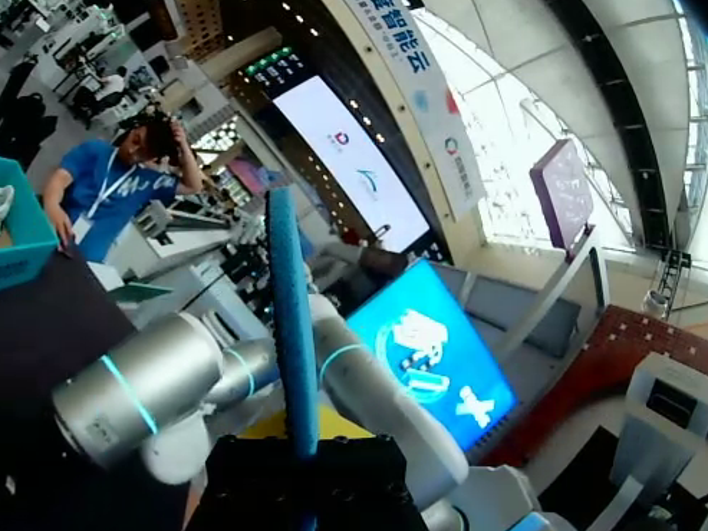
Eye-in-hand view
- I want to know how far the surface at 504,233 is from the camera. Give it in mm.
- 6591 mm.
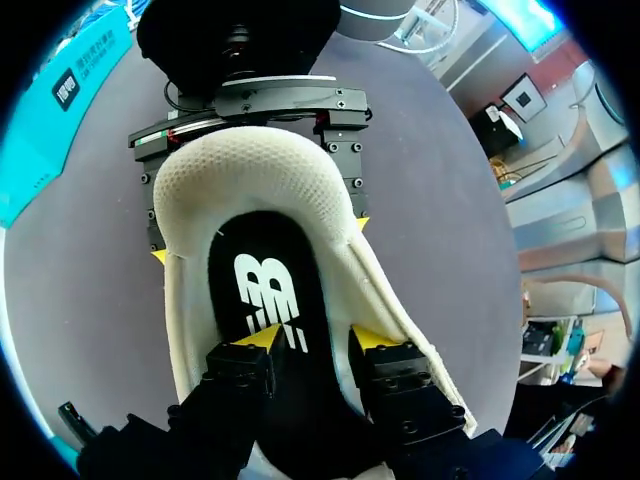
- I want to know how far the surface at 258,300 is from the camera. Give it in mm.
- 104 mm.
